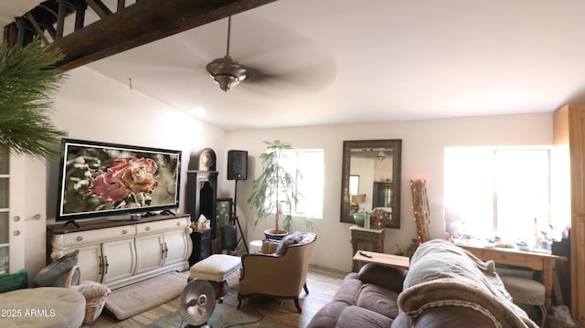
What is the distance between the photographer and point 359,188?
13.4 feet

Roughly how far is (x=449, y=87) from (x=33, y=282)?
453 cm

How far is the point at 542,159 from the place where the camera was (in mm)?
3307

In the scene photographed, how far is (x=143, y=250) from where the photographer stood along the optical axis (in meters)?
3.56

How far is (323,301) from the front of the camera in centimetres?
315

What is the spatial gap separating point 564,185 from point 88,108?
18.2 feet

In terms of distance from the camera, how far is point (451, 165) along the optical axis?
372cm

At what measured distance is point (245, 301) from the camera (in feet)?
10.3

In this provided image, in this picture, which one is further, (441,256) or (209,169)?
(209,169)

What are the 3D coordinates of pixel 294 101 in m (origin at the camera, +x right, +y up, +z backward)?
(0.03, 0.83, -3.58)

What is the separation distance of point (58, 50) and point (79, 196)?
3464 mm

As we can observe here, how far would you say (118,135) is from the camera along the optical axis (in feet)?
12.2

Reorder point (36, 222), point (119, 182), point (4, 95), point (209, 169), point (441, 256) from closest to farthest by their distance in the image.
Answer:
point (4, 95)
point (441, 256)
point (36, 222)
point (119, 182)
point (209, 169)

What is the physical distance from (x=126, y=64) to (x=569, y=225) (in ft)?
16.6

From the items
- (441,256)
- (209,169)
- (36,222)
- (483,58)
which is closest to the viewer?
(441,256)

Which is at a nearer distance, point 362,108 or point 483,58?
point 483,58

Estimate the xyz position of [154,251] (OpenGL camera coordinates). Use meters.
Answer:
(-1.87, -1.20, -3.67)

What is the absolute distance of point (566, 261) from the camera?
2811 millimetres

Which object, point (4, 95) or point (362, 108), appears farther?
point (362, 108)

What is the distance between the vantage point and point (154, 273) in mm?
3707

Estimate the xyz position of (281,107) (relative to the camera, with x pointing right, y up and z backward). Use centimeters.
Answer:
(-15, 81, -384)

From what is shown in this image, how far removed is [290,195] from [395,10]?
332 centimetres

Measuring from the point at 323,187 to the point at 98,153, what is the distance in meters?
3.16
